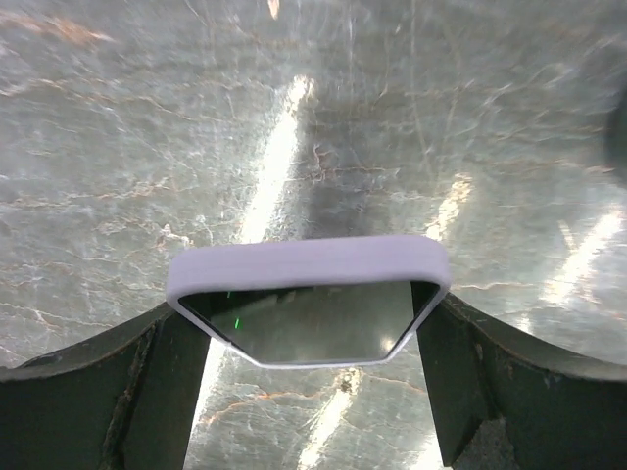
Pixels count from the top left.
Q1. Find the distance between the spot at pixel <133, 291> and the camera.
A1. Roughly 274mm.

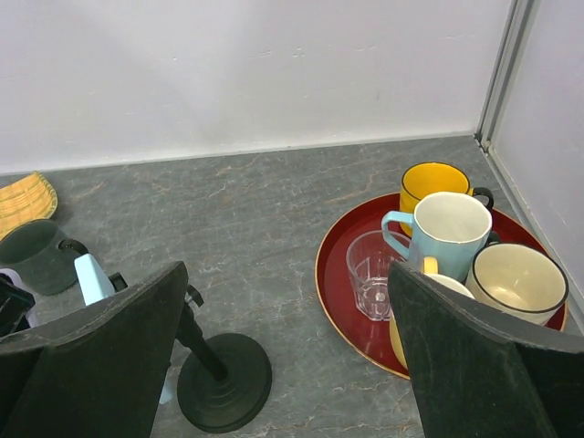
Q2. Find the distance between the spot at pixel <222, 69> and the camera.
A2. Roughly 663mm.

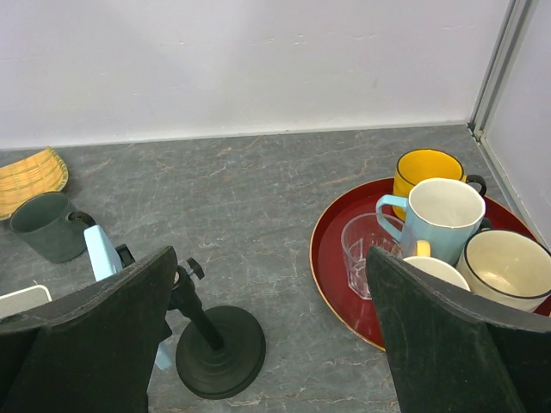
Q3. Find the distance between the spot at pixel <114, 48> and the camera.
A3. Roughly 663mm.

